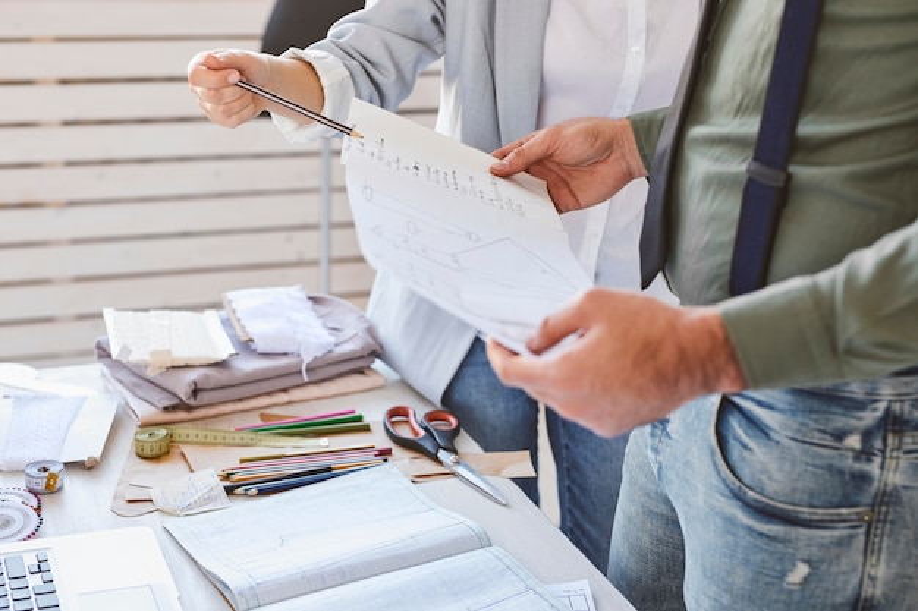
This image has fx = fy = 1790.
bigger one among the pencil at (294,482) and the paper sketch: paper sketch
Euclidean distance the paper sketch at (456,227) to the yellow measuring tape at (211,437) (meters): 0.5
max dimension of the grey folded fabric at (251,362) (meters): 0.3
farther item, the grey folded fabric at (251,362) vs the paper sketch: grey folded fabric
